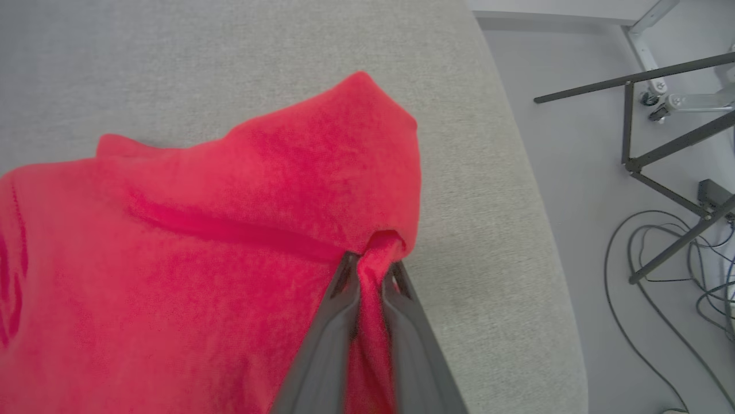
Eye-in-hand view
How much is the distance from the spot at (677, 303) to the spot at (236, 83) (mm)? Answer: 1262 mm
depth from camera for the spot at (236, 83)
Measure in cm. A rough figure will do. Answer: 22 cm
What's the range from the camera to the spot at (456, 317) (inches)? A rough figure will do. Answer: 9 in
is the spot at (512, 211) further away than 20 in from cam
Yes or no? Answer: No
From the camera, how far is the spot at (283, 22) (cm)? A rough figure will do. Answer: 25 cm
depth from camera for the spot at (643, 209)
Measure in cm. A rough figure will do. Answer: 97 cm
